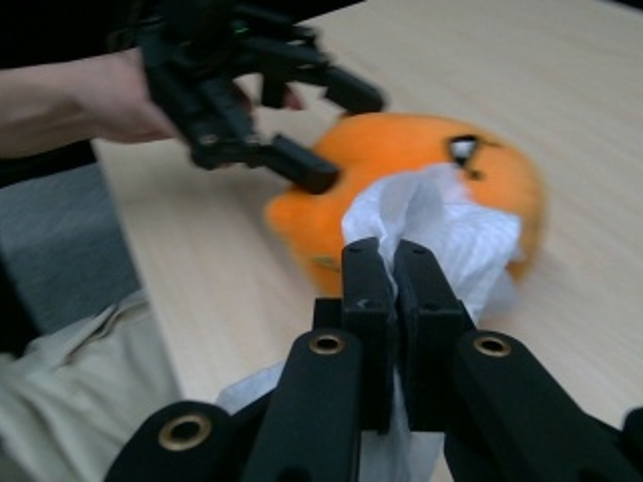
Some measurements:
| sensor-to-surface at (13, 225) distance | 1387 mm. |
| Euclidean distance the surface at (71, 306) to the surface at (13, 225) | 453 mm. |
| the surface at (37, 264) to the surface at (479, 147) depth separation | 1046 mm. |
